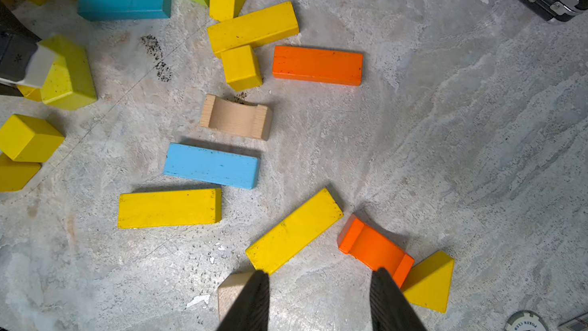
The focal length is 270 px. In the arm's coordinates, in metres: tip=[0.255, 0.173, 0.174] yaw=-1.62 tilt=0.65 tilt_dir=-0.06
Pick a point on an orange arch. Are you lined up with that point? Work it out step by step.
Orange arch: at (375, 251)
Where the gripper would land if it went straight down: (310, 222)
Gap right in the picture ≈ 0.059 m
Gap up in the picture ≈ -0.022 m
Picture right, in the arm's axes = (cos(yaw), sin(yaw)) = (cos(-1.62), sin(-1.62)) = (-0.049, -0.999)
Picture up, in the arm's axes = (-sin(yaw), cos(yaw)) = (0.999, -0.049)
Move = gap right × picture right + gap up × picture up = 0.059 × (-0.049, -0.999) + (-0.022) × (0.999, -0.049) = (-0.025, -0.058) m
Goal = tip + move = (0.255, 0.173) + (-0.025, -0.058) = (0.230, 0.115) m
Length of the move = √((-0.025)² + (-0.058)²) = 0.063 m
Lined up (within 0.02 m)? 0.063 ≥ 0.02, so no
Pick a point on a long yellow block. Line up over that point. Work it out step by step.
Long yellow block: at (295, 231)
Where the gripper would land if it went straight down: (310, 222)
Gap right in the picture ≈ -0.014 m
Gap up in the picture ≈ -0.008 m
Picture right, in the arm's axes = (cos(yaw), sin(yaw)) = (cos(-1.62), sin(-1.62)) = (-0.049, -0.999)
Picture up, in the arm's axes = (-sin(yaw), cos(yaw)) = (0.999, -0.049)
Move = gap right × picture right + gap up × picture up = -0.014 × (-0.049, -0.999) + (-0.008) × (0.999, -0.049) = (-0.007, 0.014) m
Goal = tip + move = (0.255, 0.173) + (-0.007, 0.014) = (0.248, 0.187) m
Length of the move = √((-0.007)² + 0.014²) = 0.016 m
Lined up before the move (within 0.02 m)? 0.016 < 0.02, so yes
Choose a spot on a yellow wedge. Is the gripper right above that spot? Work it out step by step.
Yellow wedge: at (429, 281)
Where the gripper would land if it went straight down: (310, 222)
Gap right in the picture ≈ 0.102 m
Gap up in the picture ≈ -0.042 m
Picture right, in the arm's axes = (cos(yaw), sin(yaw)) = (cos(-1.62), sin(-1.62)) = (-0.049, -0.999)
Picture up, in the arm's axes = (-sin(yaw), cos(yaw)) = (0.999, -0.049)
Move = gap right × picture right + gap up × picture up = 0.102 × (-0.049, -0.999) + (-0.042) × (0.999, -0.049) = (-0.047, -0.100) m
Goal = tip + move = (0.255, 0.173) + (-0.047, -0.100) = (0.208, 0.073) m
Length of the move = √((-0.047)² + (-0.100)²) = 0.110 m
Lined up (within 0.02 m)? 0.110 ≥ 0.02, so no
